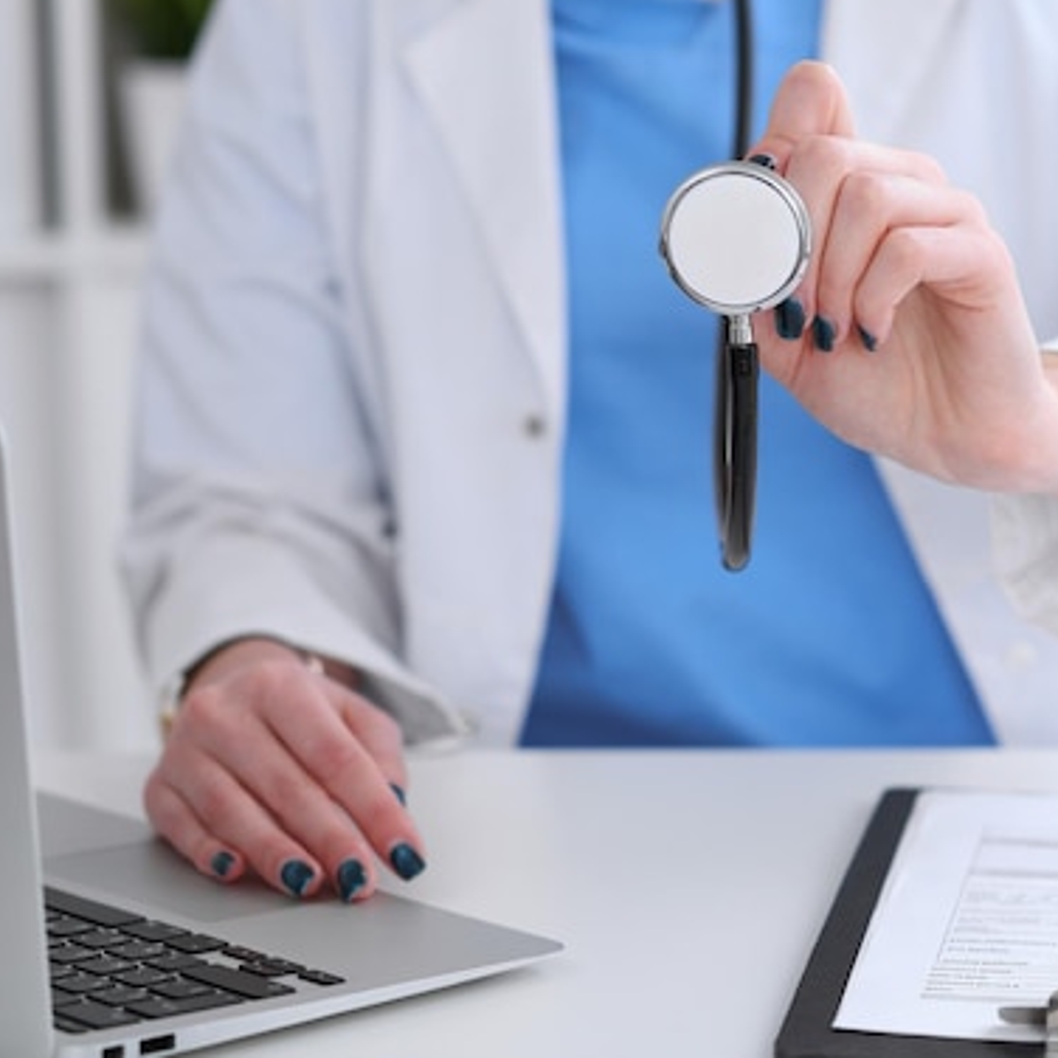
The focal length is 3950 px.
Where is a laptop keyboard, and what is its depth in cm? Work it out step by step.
Pixel: (150, 966)
Opposite edges: (49, 958), (339, 983)
Apparent size = sqrt((339 - 49)^2 + (983 - 958)^2) = 291 px
Physical size: about 8.6 cm
Distance = focal length * physical size / apparent size = 3950 * 8.6 / 291 = 116.7 cm
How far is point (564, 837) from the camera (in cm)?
134.7
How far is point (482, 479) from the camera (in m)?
1.600
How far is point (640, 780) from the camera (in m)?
1.425
